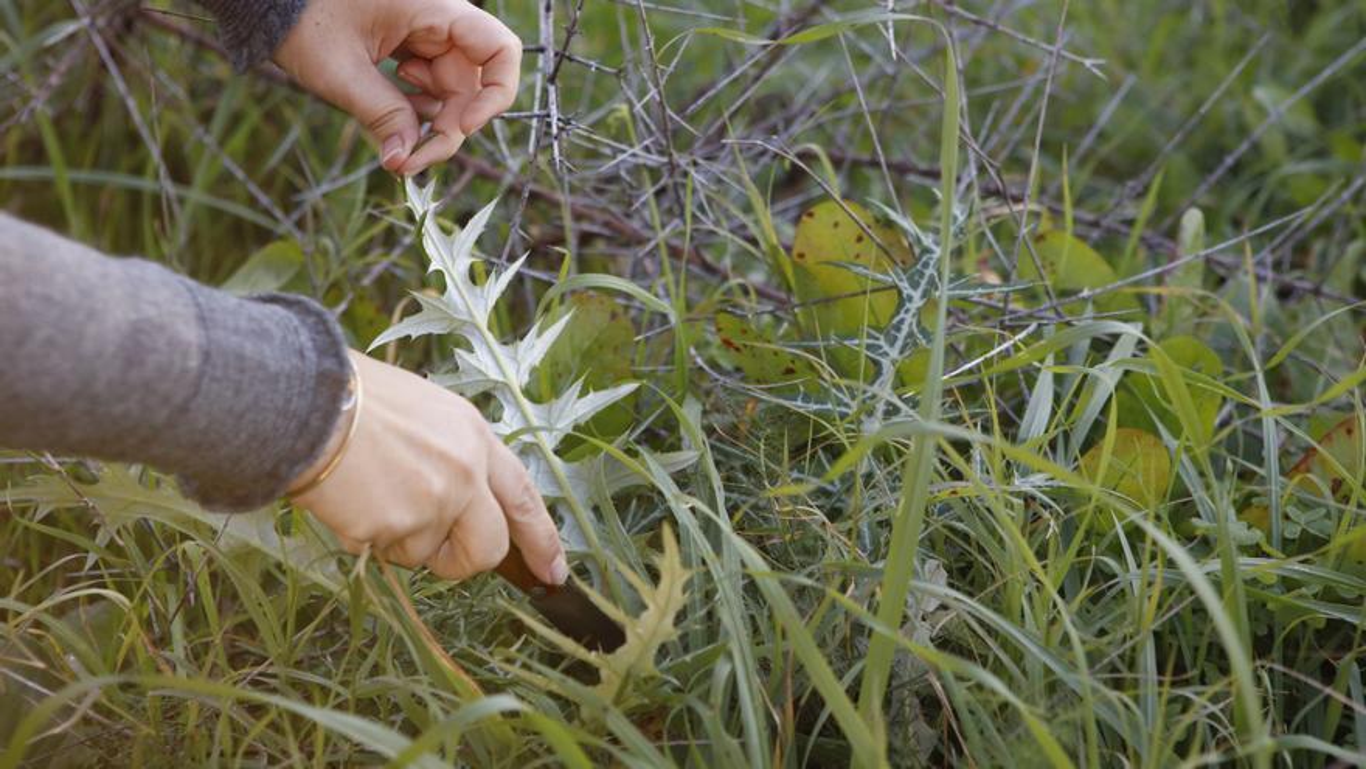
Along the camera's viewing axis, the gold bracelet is 91.9 cm out.
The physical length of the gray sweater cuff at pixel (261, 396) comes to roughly 9.4 cm.
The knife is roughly 2.3 cm across.
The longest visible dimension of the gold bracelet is 6.1 cm.
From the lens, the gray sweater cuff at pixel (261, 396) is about 89.1 cm away.
